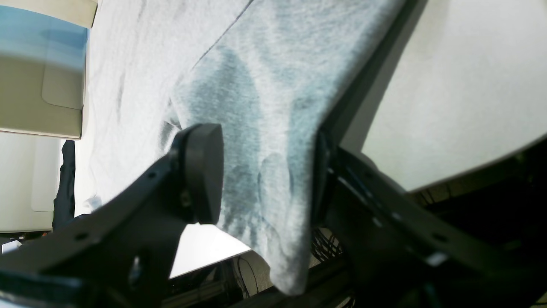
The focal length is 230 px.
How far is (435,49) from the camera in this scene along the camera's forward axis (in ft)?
0.266

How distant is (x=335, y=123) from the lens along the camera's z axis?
95 millimetres

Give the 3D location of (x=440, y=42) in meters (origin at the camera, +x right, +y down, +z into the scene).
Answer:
(0.058, -0.039, 0.081)

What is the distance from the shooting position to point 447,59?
7.9 cm

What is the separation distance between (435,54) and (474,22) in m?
0.013

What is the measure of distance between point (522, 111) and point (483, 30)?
0.028 meters

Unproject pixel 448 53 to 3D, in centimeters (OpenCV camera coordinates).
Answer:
(5.9, -3.4, 7.9)

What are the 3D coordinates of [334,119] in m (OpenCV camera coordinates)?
(0.025, -0.014, 0.095)

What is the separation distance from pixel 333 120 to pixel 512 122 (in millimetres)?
53

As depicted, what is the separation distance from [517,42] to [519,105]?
19 mm

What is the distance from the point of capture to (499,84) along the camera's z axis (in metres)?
0.070

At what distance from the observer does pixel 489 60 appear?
0.072 m

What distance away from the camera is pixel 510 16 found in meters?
0.068

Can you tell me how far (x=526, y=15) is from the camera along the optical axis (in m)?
0.066

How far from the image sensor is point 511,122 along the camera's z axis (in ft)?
0.224

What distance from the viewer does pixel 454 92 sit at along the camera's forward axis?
78 millimetres
